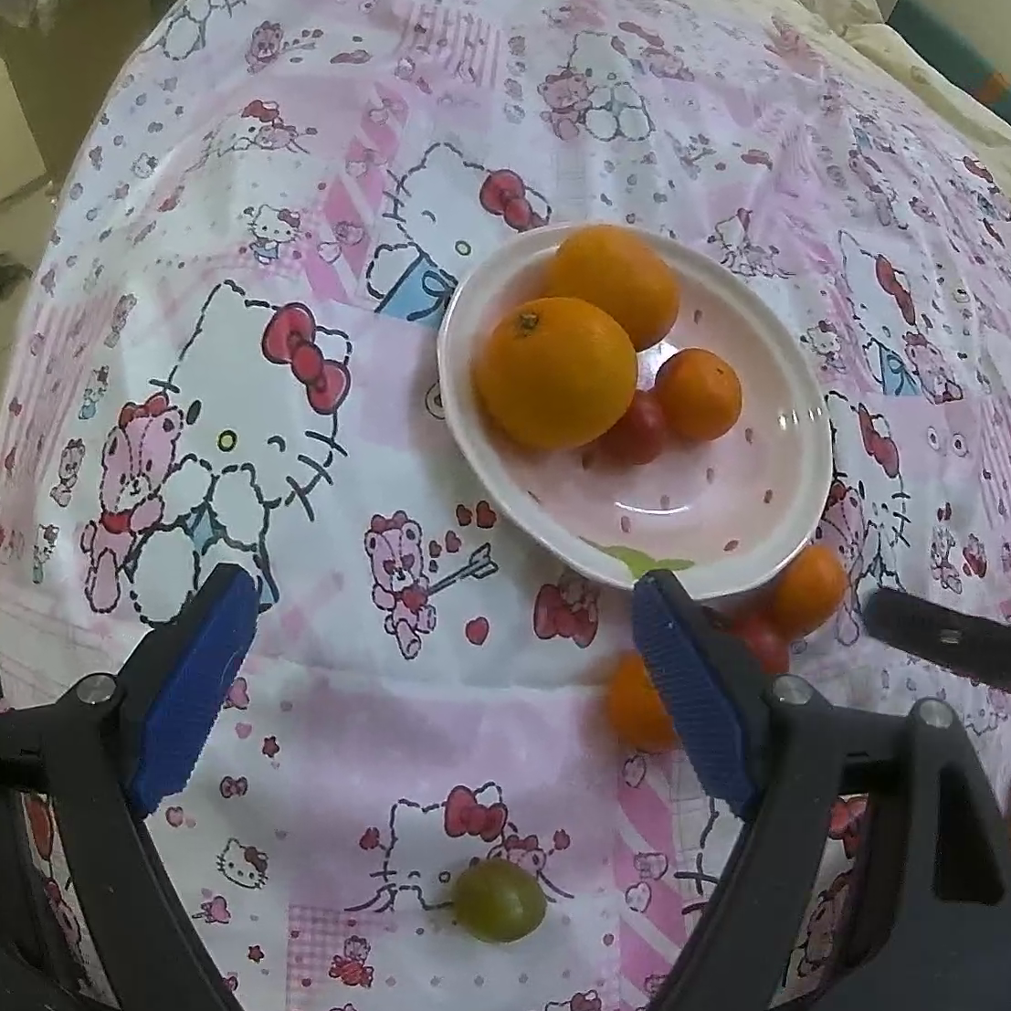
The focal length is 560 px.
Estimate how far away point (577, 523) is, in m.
0.22
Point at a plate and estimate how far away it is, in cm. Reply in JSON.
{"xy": [724, 513], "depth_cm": 23.4}
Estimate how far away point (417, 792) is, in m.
0.16
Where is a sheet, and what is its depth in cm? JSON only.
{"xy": [390, 89], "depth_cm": 30.6}
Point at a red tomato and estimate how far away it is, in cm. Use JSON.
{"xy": [633, 443], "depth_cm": 22.9}
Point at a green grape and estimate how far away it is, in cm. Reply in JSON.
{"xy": [496, 896], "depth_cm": 13.3}
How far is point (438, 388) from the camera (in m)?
0.23
